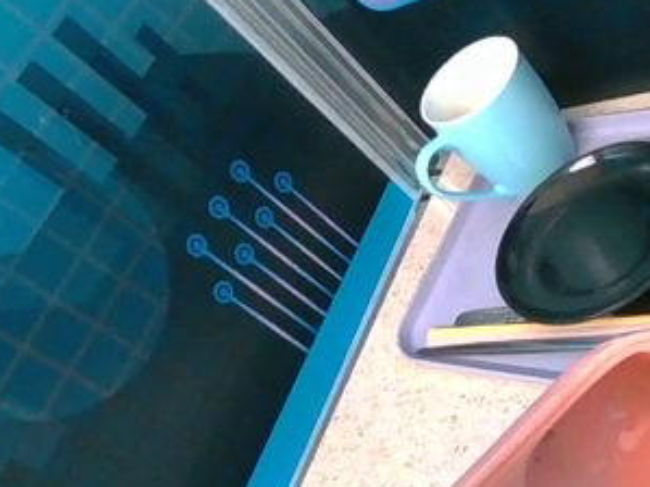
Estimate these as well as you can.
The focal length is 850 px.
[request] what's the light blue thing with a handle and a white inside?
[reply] It's a mug.
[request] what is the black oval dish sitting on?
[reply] It's on a pale purple tray on the speckled counter.
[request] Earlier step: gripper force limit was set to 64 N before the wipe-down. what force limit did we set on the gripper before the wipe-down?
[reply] It was set to 64 N.
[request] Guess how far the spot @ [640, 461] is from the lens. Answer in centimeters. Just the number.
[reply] 9.9
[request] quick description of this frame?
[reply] A tilted view of a speckled counter with a light blue mug, a black dish and utensils on or by a pale purple tray, a pinkish container at the corner, and a dark glossy panel with blue line-and-circle markings on the left.
